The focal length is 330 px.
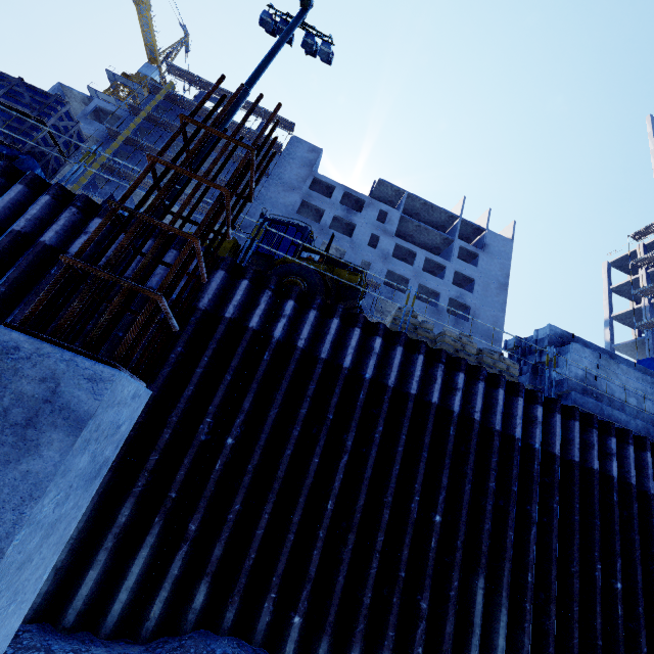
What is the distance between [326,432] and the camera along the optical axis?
19.6ft

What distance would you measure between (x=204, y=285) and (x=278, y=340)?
184 cm

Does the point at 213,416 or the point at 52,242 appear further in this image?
the point at 52,242

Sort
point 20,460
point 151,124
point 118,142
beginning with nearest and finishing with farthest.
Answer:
point 20,460 → point 118,142 → point 151,124

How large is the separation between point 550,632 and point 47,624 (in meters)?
7.90

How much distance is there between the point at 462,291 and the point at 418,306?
6.56 meters

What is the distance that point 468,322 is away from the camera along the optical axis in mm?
37562

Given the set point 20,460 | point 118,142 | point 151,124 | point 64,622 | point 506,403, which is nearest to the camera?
point 20,460

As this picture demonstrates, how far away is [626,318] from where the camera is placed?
122 feet

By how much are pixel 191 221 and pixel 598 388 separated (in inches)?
425

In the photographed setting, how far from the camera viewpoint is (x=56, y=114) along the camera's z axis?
25.9ft

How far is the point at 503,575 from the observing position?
5898 millimetres

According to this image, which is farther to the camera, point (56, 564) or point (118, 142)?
point (118, 142)

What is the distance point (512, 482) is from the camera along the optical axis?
6.54 metres

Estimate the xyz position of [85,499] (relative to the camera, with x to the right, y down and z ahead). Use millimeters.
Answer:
(-1262, 899, 1708)

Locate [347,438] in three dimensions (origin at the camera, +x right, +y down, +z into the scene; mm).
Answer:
(387, 2066, 6039)

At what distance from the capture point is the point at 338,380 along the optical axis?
20.9 ft

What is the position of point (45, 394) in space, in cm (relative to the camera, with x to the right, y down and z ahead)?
(-120, 29, 139)

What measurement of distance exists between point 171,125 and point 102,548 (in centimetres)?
4173

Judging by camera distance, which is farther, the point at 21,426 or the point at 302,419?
the point at 302,419

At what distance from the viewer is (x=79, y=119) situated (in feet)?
112

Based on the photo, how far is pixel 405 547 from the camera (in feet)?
18.5

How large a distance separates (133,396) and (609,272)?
175ft
